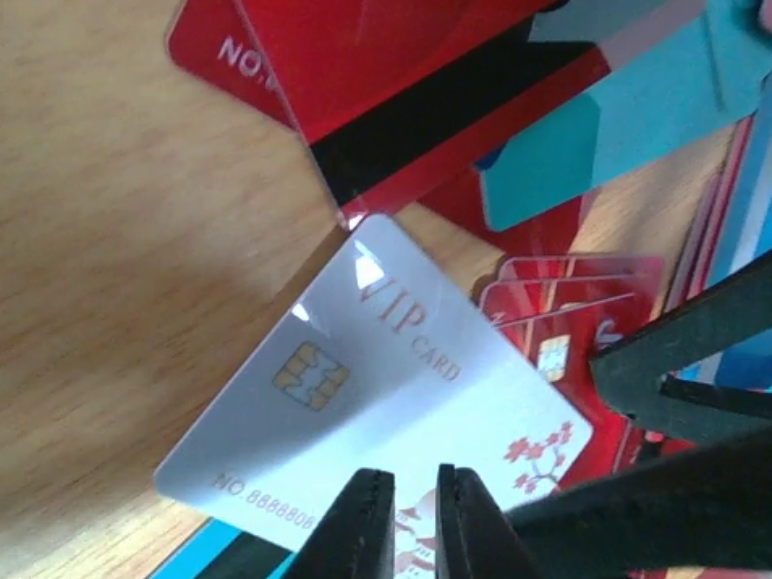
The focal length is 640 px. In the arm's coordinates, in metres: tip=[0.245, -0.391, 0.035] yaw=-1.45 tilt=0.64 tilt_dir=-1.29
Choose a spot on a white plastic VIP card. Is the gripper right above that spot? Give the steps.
White plastic VIP card: at (381, 372)
Going straight down, the gripper lands at: (349, 440)
Gap right in the picture: about 0.006 m
Gap up in the picture: about 0.011 m
Picture right, in the arm's axes = (cos(yaw), sin(yaw)) = (cos(-1.45), sin(-1.45)) = (0.121, -0.993)
Picture up, in the arm's axes = (-sin(yaw), cos(yaw)) = (0.993, 0.121)
Move = gap right * picture right + gap up * picture up = 0.006 * (0.121, -0.993) + 0.011 * (0.993, 0.121) = (0.012, -0.005) m
New position = tip + move = (0.245, -0.391) + (0.012, -0.005) = (0.257, -0.396) m
Length of the move = sqrt(0.012^2 + (-0.005)^2) = 0.013 m
Lined up (within 0.02 m)? 0.013 < 0.02, so yes
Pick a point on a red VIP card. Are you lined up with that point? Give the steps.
Red VIP card: at (389, 8)
Going straight down, the gripper lands at: (349, 440)
Gap right in the picture: about 0.008 m
Gap up in the picture: about 0.069 m
Picture right, in the arm's axes = (cos(yaw), sin(yaw)) = (cos(-1.45), sin(-1.45)) = (0.121, -0.993)
Picture up, in the arm's axes = (-sin(yaw), cos(yaw)) = (0.993, 0.121)
Move = gap right * picture right + gap up * picture up = 0.008 * (0.121, -0.993) + 0.069 * (0.993, 0.121) = (0.069, 0.000) m
New position = tip + move = (0.245, -0.391) + (0.069, 0.000) = (0.314, -0.391) m
Length of the move = sqrt(0.069^2 + 0.000^2) = 0.069 m
Lined up (within 0.02 m)? 0.069 >= 0.02, so no
